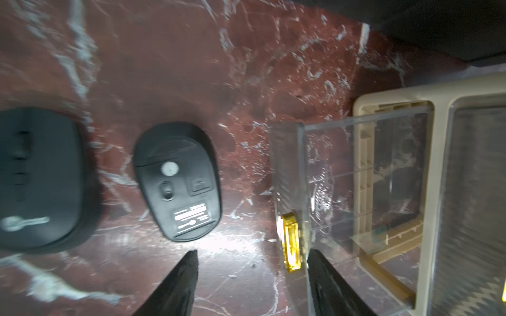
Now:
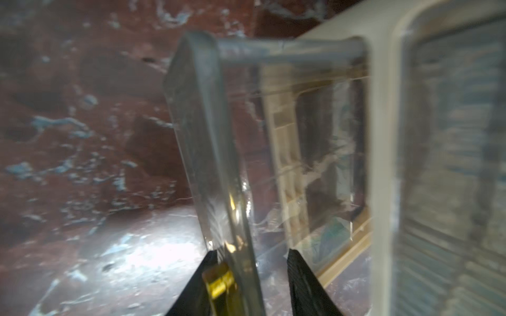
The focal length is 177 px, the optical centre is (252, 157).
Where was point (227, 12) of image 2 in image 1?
[339, 70]
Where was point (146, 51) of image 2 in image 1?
[298, 92]
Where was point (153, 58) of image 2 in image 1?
[301, 95]
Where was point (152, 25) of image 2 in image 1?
[303, 79]
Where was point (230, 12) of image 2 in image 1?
[341, 69]
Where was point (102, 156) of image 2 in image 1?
[271, 143]
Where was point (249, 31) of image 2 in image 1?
[350, 80]
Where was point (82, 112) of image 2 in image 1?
[269, 121]
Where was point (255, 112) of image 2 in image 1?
[346, 128]
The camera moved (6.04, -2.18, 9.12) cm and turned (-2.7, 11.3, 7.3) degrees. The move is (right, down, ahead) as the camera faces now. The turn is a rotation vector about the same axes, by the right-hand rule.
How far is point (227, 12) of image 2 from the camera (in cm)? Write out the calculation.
In image 1: (339, 70)
Lens distortion: small, but non-square pixels can throw off triangulation
Depth ≈ 11.4 cm
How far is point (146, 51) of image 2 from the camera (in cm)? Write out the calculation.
In image 1: (298, 92)
Lens distortion: small, but non-square pixels can throw off triangulation
Depth ≈ 9.6 cm
